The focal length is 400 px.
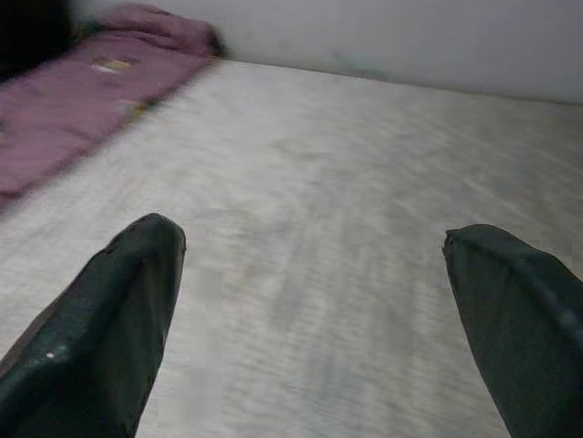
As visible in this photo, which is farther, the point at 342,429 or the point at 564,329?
the point at 342,429

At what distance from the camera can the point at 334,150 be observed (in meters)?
0.939

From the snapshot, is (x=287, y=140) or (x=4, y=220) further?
(x=287, y=140)

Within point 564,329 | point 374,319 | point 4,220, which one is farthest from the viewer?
point 4,220

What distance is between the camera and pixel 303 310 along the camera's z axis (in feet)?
1.888

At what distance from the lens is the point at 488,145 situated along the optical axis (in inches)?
39.50

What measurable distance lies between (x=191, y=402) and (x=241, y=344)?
93 millimetres

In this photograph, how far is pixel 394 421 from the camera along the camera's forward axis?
45.9 centimetres

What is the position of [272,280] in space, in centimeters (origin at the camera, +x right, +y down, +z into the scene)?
(-3.0, 9.3, 61.7)

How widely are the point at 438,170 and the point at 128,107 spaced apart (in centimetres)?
76.3

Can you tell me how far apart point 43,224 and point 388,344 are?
0.603m

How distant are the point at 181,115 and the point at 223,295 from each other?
62.1cm

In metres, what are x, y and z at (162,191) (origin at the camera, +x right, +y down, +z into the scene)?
(-0.251, -0.053, 0.786)

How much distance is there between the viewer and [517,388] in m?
0.075

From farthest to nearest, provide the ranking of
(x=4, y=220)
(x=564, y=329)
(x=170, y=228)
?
(x=4, y=220), (x=170, y=228), (x=564, y=329)

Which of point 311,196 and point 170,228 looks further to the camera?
point 311,196

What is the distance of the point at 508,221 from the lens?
769 mm

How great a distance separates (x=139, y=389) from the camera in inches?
2.94

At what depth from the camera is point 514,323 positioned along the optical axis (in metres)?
0.075

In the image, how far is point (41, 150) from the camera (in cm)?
84.5

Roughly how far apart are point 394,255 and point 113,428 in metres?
0.642

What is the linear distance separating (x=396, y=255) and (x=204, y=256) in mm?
316

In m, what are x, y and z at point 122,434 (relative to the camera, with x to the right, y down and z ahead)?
(-0.029, 0.037, 0.069)
